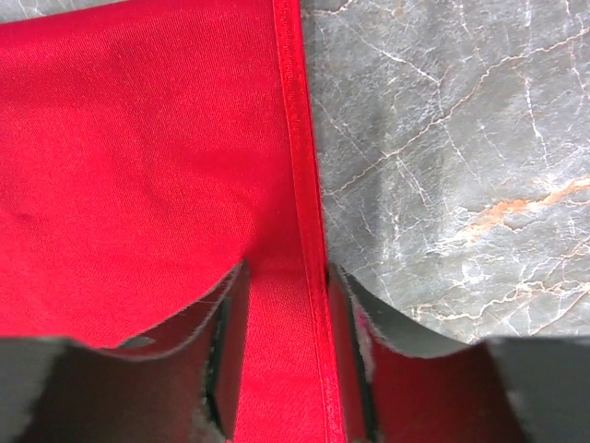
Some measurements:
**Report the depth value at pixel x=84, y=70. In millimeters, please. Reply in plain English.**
Pixel x=84, y=70 lies at roughly 127 millimeters from the camera.

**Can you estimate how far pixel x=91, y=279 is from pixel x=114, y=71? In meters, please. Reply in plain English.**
As the crow flies, pixel x=114, y=71 to pixel x=91, y=279 is 0.088 meters.

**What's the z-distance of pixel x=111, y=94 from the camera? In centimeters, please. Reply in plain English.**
Pixel x=111, y=94 lies at roughly 13.0 centimeters from the camera.

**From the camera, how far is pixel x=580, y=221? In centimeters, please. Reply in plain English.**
Pixel x=580, y=221 sits 14.0 centimeters from the camera.

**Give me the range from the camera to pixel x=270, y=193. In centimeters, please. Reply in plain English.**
Pixel x=270, y=193 lies at roughly 13.9 centimeters from the camera.

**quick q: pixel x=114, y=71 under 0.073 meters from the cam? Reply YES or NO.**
NO

